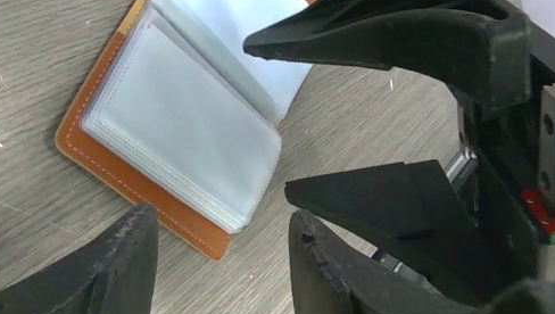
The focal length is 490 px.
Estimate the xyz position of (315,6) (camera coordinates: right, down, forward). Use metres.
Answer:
(0.015, -0.062, 0.205)

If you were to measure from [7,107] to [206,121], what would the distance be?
84mm

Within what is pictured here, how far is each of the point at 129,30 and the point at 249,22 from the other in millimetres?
66

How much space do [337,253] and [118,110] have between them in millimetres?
119

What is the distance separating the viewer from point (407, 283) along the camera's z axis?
9.0cm

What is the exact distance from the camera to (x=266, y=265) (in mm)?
269

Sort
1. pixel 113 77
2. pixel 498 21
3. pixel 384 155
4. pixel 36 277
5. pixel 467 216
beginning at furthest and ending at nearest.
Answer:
1. pixel 384 155
2. pixel 467 216
3. pixel 113 77
4. pixel 498 21
5. pixel 36 277

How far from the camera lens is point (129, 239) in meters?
0.108

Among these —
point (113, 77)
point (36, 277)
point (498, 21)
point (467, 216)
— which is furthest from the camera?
point (467, 216)

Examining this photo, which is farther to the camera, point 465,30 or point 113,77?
point 113,77

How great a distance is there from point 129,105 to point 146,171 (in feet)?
0.092

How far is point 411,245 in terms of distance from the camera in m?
0.207

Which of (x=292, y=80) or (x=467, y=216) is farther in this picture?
(x=292, y=80)

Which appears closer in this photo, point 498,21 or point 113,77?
point 498,21

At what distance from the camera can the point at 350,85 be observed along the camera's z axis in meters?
0.336

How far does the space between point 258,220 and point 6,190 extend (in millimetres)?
133

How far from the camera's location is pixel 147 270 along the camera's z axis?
12.4 cm

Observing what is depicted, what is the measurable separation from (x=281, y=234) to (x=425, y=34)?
16.0 cm

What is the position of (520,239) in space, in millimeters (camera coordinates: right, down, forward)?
(79, 27, 168)

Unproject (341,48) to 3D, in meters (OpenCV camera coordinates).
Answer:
(0.022, -0.038, 0.174)

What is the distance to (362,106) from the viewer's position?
0.347m

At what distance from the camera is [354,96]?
0.339 metres

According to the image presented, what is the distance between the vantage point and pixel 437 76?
5.84 inches
